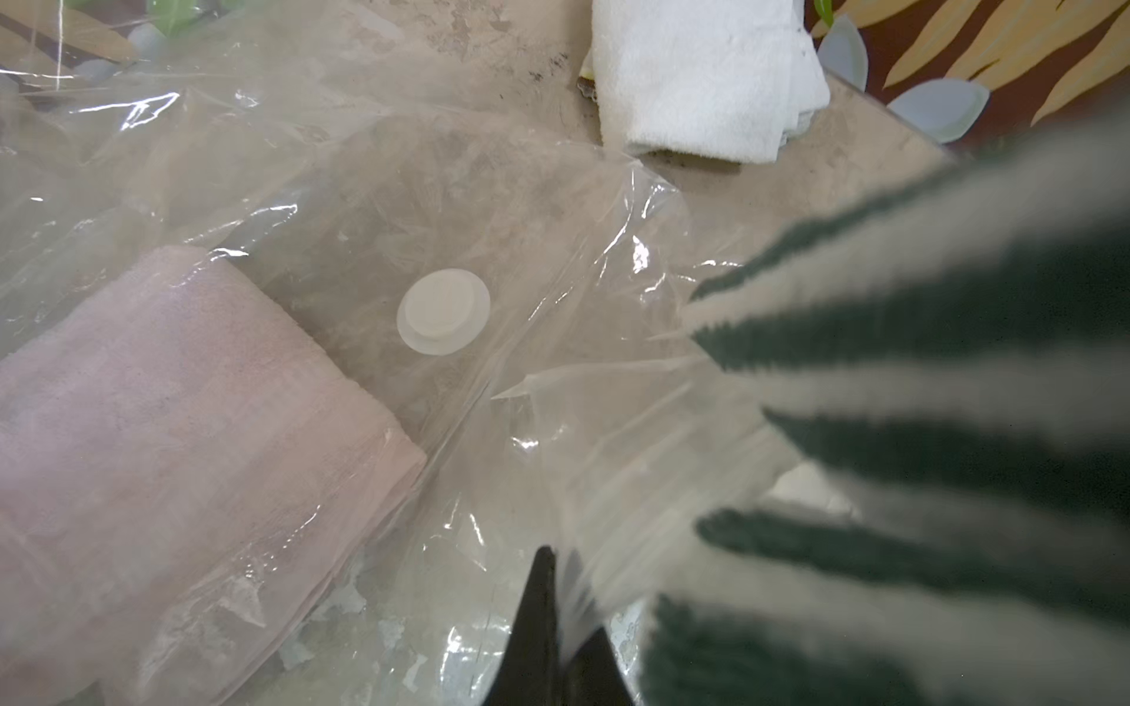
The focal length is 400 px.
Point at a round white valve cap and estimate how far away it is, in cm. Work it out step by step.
Location: (442, 312)
Opposite edges: (409, 346), (478, 277)
Size in the image = sqrt((478 - 409)^2 + (346 - 277)^2) = 98 px
Actual size: about 6.4 cm
Depth = focal length * actual size / size in the image = 400 * 6.4 / 98 = 26.1 cm
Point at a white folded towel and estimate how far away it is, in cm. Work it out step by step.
Location: (703, 73)
Opposite edges: (595, 82), (826, 82)
Size in the image = 826 - 595 = 231 px
Actual size: about 17.5 cm
Depth = focal length * actual size / size in the image = 400 * 17.5 / 231 = 30.3 cm
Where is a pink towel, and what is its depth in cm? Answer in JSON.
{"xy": [170, 429], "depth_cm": 19.7}
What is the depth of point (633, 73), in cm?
29.3
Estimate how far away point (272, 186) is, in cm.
28.6
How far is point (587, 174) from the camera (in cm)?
31.1
